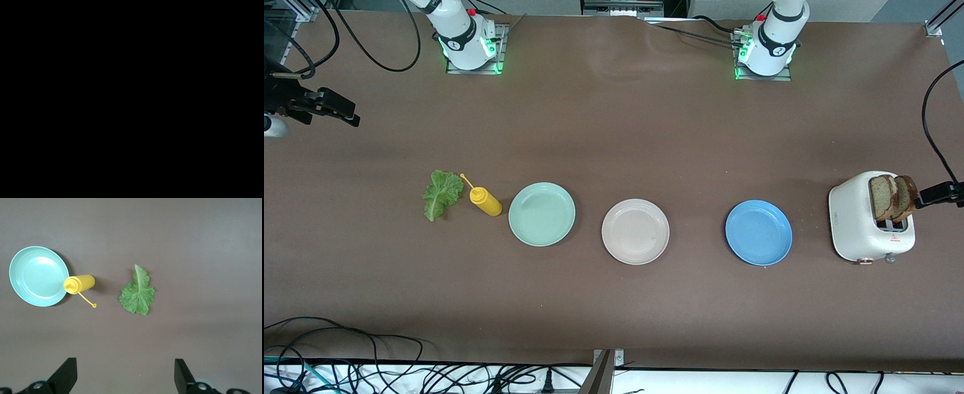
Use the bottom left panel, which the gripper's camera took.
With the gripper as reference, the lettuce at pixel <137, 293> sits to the right.
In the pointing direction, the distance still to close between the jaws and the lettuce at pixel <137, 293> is 0.409 m.
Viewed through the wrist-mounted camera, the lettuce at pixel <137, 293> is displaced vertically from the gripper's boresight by 0.042 m up.
